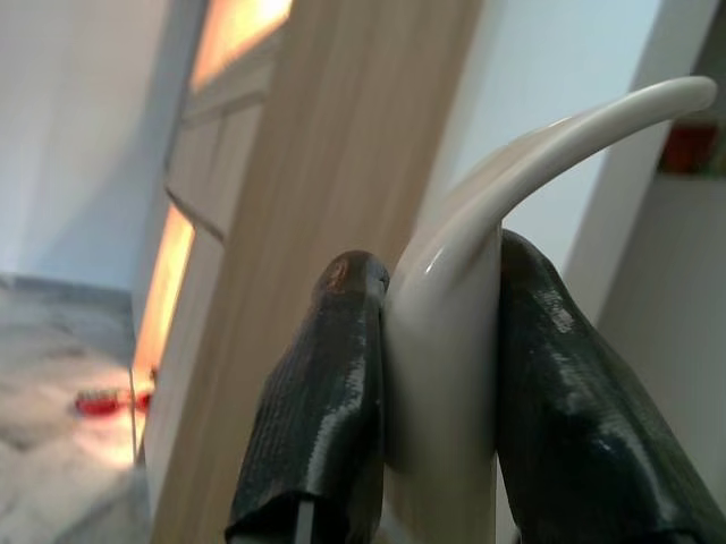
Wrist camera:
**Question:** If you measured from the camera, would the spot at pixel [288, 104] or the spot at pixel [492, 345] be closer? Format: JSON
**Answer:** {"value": "spot at pixel [492, 345]"}

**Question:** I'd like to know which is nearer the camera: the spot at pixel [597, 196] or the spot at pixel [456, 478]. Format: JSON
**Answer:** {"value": "spot at pixel [456, 478]"}

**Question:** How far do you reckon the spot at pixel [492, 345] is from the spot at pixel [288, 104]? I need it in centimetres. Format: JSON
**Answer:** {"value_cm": 92.4}

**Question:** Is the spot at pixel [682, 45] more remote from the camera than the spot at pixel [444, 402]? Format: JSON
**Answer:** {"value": true}

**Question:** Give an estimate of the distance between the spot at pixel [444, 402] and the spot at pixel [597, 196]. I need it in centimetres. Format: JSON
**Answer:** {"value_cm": 84.8}

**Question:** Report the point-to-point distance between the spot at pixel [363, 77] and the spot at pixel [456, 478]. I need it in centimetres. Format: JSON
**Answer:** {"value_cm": 100.3}

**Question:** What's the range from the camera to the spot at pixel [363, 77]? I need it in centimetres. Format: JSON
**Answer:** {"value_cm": 97.8}

